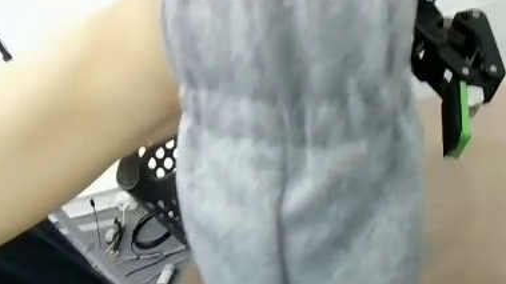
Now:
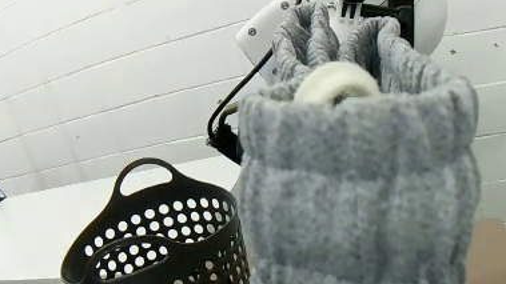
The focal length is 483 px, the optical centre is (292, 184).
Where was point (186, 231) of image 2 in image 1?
hidden
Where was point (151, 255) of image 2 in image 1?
hidden
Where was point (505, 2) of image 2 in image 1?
out of view
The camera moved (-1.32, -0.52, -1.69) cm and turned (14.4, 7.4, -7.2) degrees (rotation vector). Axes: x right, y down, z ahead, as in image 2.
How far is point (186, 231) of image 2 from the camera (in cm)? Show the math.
In image 1: hidden, so can't triangulate
Depth: about 72.6 cm
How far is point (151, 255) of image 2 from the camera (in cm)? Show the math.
In image 1: hidden, so can't triangulate
Depth: about 69.3 cm
